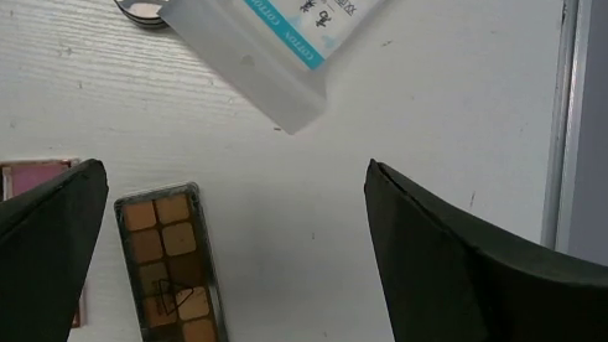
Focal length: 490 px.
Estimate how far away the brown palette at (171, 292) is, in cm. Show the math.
Actual span ≈ 5.2 cm
Opposite edges: (135, 300), (217, 283)
Apparent span = sqrt((217 - 135)^2 + (300 - 283)^2) = 84 px
Distance from the camera = focal length * actual span / apparent span = 490 * 5.2 / 84 = 30.3 cm
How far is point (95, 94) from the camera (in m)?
0.305
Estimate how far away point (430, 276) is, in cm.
9.7
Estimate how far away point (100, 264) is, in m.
0.306
